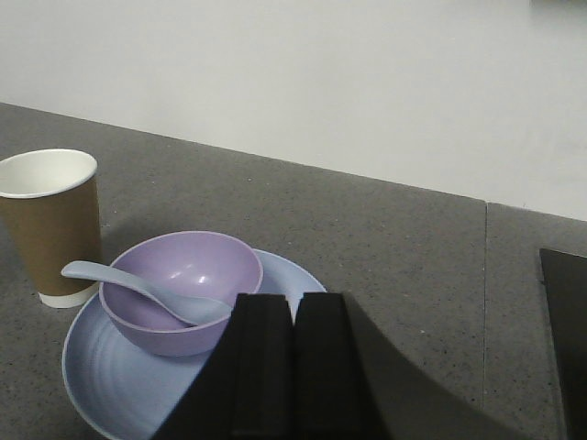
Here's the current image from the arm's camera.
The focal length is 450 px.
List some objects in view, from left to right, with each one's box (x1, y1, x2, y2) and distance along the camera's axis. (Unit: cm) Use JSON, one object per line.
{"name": "brown paper cup", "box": [0, 149, 101, 308], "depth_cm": 36.8}
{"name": "light blue spoon", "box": [61, 260, 232, 325], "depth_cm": 41.2}
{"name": "light blue plate", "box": [62, 249, 326, 440], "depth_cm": 34.2}
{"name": "purple bowl", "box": [99, 231, 263, 356], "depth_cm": 44.2}

